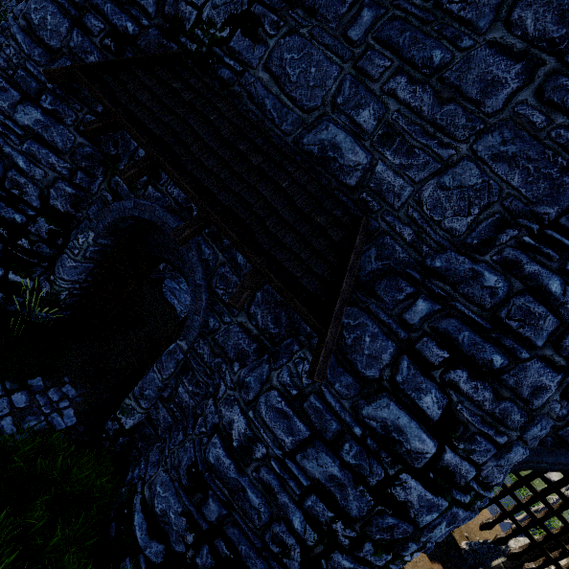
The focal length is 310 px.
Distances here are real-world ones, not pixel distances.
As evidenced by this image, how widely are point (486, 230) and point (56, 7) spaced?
25.5 ft

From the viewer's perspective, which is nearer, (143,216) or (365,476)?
(365,476)

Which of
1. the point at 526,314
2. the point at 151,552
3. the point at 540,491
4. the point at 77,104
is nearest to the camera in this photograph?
the point at 526,314

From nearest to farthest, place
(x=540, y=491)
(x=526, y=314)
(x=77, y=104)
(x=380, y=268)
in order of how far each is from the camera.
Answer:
1. (x=526, y=314)
2. (x=380, y=268)
3. (x=77, y=104)
4. (x=540, y=491)

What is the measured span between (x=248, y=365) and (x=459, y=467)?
306cm

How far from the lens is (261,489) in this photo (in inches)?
164

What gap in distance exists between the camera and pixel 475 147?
3872 millimetres

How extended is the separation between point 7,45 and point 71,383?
6477mm

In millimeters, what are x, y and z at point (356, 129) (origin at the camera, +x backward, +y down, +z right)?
(-4356, -2151, 997)

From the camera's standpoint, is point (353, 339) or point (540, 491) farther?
point (540, 491)

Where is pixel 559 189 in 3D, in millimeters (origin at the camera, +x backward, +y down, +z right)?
(-3599, -1076, 3114)

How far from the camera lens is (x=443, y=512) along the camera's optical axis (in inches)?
149

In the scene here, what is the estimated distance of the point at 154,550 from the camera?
4688mm

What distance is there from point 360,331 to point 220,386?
252cm

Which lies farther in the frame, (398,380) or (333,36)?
(333,36)

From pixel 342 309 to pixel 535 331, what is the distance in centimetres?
210

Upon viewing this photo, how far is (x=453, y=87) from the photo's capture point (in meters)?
3.94

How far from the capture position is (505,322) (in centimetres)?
353

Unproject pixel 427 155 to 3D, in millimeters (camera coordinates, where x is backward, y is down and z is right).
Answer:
(-4058, -1659, 1840)

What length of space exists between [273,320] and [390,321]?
180cm

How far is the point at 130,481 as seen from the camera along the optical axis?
554 cm

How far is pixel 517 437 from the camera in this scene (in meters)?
3.73

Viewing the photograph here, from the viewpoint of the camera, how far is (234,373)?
4.96 meters
